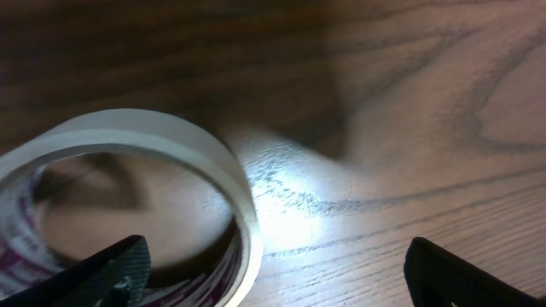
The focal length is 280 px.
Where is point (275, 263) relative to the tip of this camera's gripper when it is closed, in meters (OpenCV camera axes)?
(0.001, 0.019, 0.039)

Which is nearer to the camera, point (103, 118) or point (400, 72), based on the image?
point (103, 118)

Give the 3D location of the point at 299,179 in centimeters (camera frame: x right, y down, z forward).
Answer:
(1.0, 1.1, 11.9)

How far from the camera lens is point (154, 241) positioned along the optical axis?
116mm

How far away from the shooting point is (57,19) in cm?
8.1

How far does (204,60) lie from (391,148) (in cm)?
8.6

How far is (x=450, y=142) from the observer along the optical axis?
0.128m

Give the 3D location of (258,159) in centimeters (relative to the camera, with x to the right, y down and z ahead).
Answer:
(-0.7, 0.2, 11.1)

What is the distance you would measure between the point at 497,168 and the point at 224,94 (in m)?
0.142

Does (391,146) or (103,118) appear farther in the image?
(391,146)

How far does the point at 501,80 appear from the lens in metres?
0.121

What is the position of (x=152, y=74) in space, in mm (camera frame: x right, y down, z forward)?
(-41, -26, 92)

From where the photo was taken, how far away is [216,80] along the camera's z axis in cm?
9.7

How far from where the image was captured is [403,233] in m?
0.145

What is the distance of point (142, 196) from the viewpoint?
107 millimetres

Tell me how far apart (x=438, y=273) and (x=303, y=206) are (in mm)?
59

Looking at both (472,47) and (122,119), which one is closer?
(122,119)

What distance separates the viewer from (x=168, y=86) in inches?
3.70

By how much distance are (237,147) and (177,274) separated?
0.067 meters

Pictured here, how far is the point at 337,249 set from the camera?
5.49 inches

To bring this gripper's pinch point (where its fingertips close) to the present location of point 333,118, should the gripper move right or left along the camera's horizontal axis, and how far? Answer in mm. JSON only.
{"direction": "right", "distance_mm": 24}

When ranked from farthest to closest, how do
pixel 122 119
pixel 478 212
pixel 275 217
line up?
pixel 478 212, pixel 275 217, pixel 122 119

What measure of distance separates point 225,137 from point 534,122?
5.85 inches

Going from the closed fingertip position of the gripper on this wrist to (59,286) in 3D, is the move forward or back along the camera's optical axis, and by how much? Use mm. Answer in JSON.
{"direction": "back", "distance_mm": 35}

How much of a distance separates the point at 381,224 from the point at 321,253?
0.034 metres

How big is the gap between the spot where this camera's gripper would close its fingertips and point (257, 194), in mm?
28

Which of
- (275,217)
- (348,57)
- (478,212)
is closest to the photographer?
(348,57)
